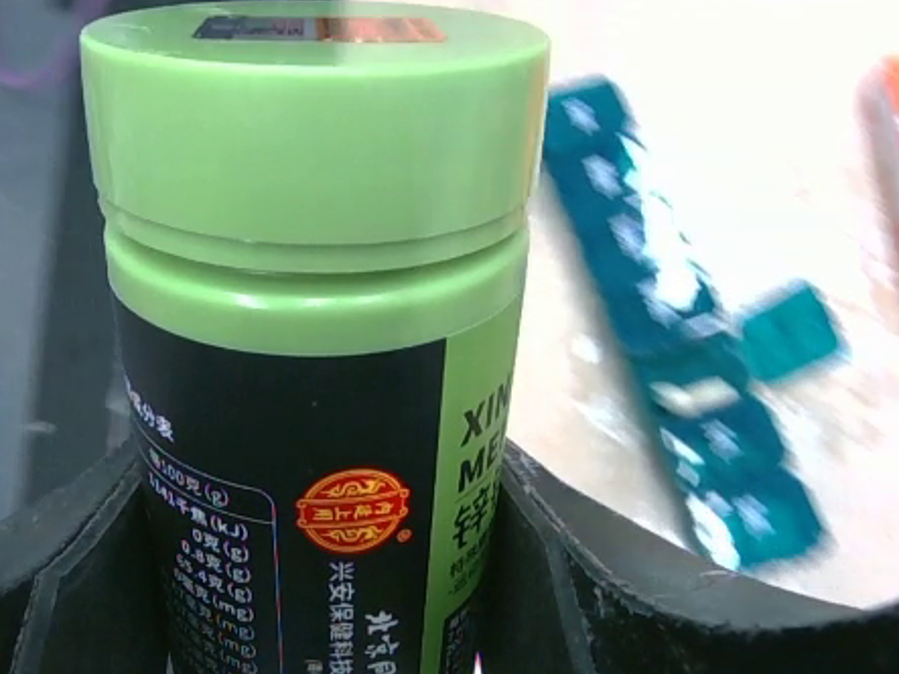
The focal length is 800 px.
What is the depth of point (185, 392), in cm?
8.6
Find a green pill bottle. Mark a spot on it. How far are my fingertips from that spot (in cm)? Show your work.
Where the fingertips would meet: at (325, 435), depth ≈ 14.9 cm
Green pill bottle: at (319, 165), depth ≈ 7.0 cm
Ahead = object depth - fingertip depth = 7.0 - 14.9 = -7.9 cm
Right of the fingertips ≈ 0.0 cm
Down from the fingertips ≈ -3.3 cm
Total distance = sqrt(ahead^2 + right^2 + down^2) = sqrt((-7.9)^2 + 0.0^2 + (-3.3)^2) = 8.6 cm
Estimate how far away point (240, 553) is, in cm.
9.2
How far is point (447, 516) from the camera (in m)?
0.095
